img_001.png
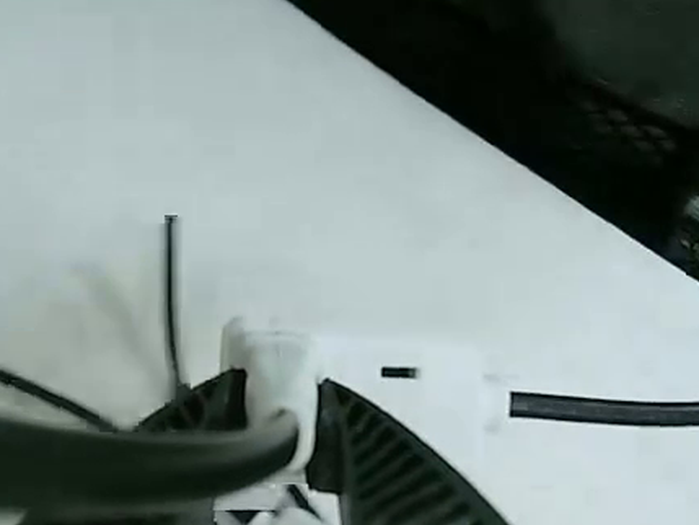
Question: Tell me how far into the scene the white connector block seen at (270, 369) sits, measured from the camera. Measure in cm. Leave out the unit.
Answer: 13

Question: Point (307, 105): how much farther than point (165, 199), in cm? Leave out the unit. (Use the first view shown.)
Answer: 7

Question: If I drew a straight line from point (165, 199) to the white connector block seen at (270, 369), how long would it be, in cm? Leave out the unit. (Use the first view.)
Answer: 25

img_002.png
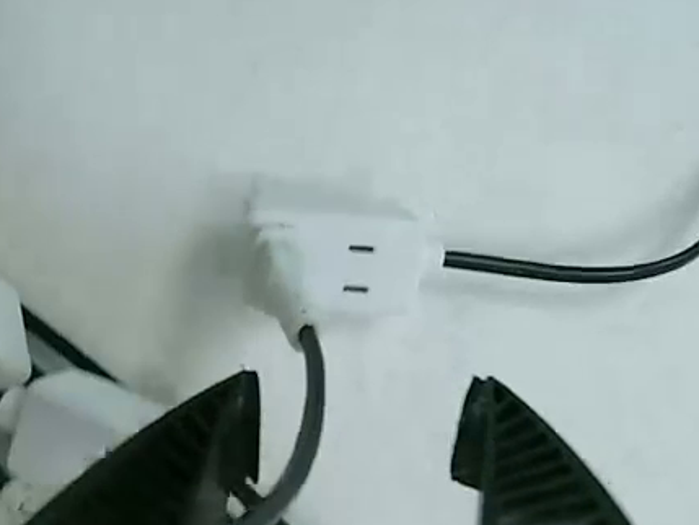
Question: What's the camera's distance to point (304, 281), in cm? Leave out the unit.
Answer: 19

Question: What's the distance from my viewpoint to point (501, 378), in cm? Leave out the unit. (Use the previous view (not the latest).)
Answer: 35

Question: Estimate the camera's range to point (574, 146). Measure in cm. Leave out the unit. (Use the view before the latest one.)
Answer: 59

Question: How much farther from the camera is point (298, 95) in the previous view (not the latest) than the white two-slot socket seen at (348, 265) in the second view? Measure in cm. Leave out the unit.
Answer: 23

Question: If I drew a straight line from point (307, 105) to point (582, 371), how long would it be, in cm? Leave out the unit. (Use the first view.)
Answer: 21

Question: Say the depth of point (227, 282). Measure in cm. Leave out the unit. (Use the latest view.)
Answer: 22

